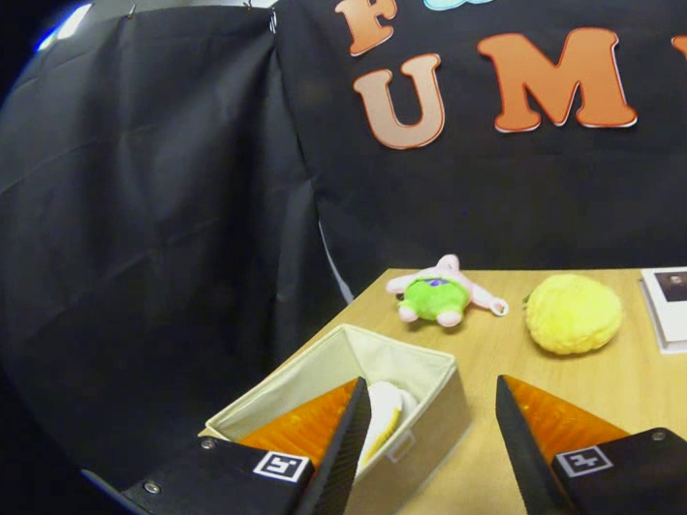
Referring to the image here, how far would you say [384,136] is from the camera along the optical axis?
933 millimetres

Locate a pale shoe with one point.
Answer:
[387, 412]

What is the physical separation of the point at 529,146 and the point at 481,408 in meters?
0.694

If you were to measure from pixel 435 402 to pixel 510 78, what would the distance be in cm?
82.2

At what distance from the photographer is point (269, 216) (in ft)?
3.607

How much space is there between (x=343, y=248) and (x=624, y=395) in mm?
1088

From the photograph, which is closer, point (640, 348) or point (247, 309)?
point (640, 348)

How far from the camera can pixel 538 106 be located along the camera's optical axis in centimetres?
58.6

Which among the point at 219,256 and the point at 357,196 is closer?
the point at 219,256

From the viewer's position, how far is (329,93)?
1.003 m

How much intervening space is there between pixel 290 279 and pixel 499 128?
0.864 metres

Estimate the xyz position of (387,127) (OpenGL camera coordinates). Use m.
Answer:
(0.115, 0.466, -0.913)

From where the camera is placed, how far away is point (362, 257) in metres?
1.211

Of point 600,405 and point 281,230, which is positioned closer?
point 600,405

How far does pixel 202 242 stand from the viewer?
927mm

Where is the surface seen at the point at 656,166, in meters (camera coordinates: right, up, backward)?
(0.698, 0.251, -0.436)

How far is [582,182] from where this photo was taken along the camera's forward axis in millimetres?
592

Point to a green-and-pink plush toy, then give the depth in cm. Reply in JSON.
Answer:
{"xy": [439, 291], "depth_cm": 58.4}

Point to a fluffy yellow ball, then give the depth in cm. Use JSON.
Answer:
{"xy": [574, 313], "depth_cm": 37.0}

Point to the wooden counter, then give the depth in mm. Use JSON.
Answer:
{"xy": [674, 395], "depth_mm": 212}

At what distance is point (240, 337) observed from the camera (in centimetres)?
98.9
